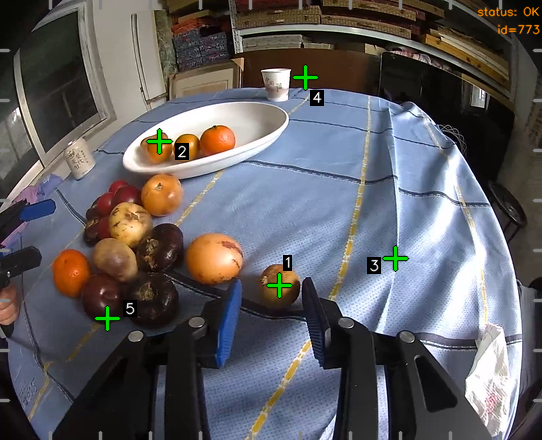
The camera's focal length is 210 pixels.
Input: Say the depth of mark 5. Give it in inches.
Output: Mark 5 is at a depth of 4.3 in.
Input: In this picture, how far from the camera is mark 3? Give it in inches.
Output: The z-distance from the camera to mark 3 is 5.4 in.
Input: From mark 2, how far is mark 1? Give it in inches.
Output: As the crow flies, mark 2 to mark 1 is 10.1 in.
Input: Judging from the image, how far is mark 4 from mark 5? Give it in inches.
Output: Mark 5 lies at a distance from mark 4 of about 54.8 in.
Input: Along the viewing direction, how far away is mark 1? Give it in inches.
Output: Measured from the camera, mark 1 is 4.6 in away.
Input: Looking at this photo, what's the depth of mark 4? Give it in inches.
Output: Seen from the camera, mark 4 lies at a depth of 40.0 in.
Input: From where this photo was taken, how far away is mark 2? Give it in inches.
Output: The z-distance from the camera to mark 2 is 9.5 in.
